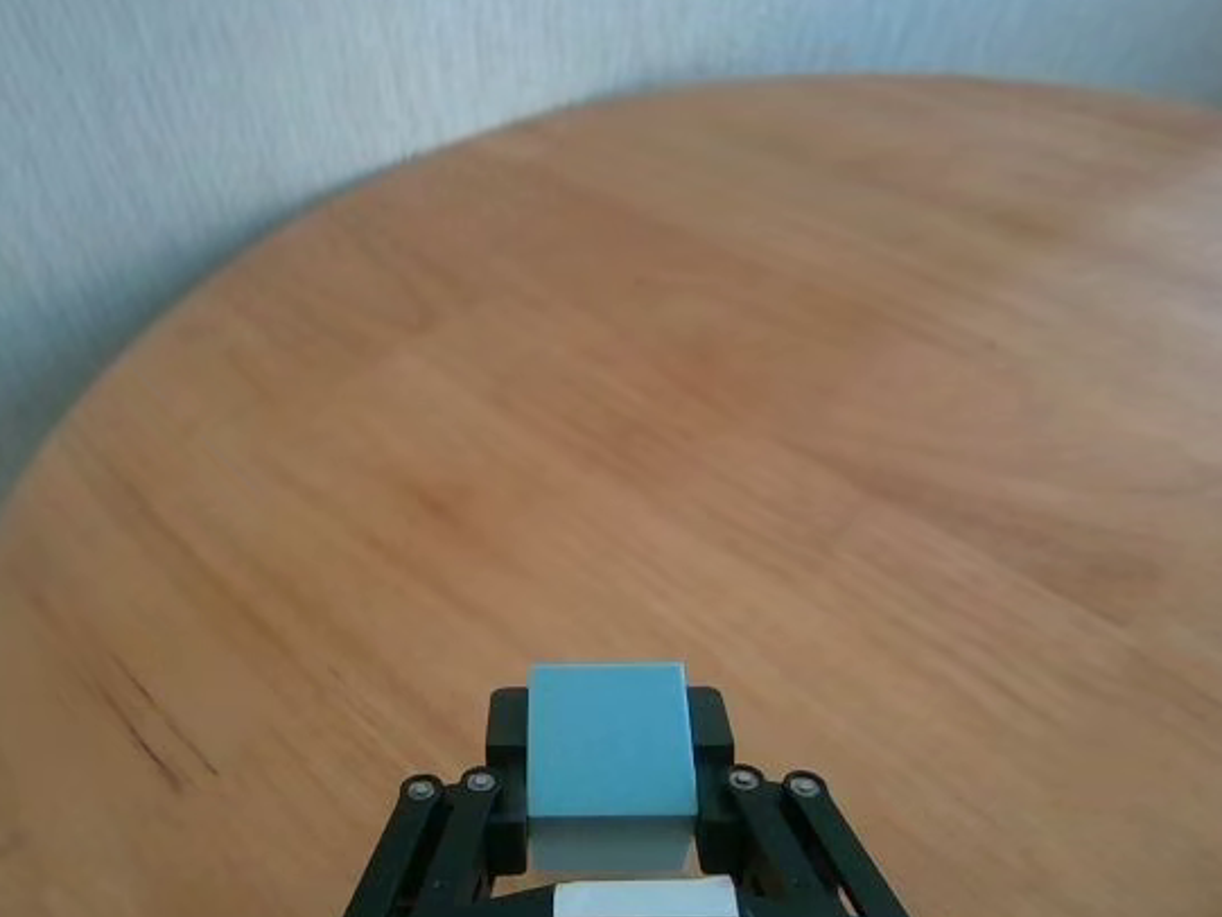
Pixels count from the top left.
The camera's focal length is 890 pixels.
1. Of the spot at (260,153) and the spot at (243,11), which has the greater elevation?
spot at (243,11)
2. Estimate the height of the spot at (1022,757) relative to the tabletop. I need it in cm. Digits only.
0.0
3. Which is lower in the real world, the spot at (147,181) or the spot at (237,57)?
spot at (147,181)
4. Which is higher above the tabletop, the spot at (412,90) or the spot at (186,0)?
spot at (186,0)
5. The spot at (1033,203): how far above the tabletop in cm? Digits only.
0.0
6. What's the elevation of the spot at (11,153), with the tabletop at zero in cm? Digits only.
5.4
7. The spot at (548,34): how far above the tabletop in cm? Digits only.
3.7
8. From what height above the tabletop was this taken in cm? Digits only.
20.1
